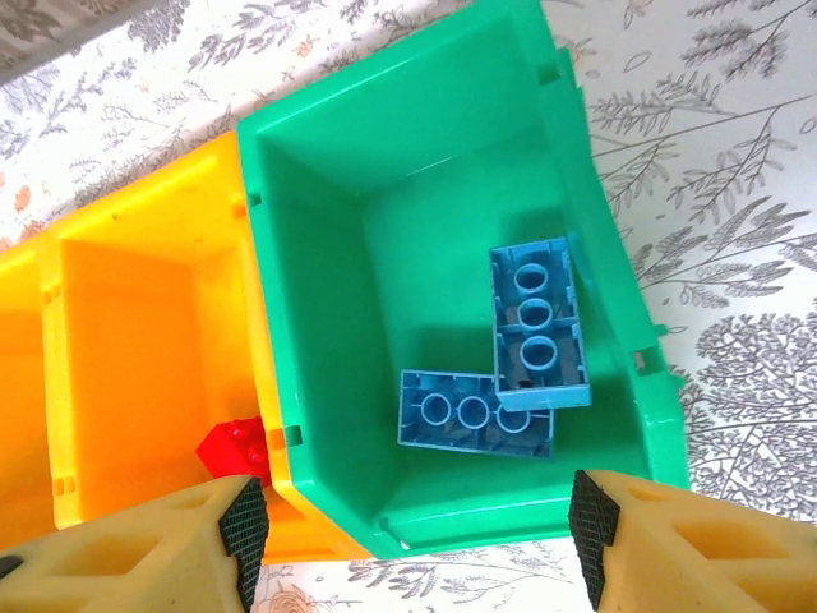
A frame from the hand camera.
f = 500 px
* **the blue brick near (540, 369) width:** 3.1 centimeters
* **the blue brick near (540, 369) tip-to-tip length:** 6.4 centimeters
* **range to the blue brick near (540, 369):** 17.7 centimeters
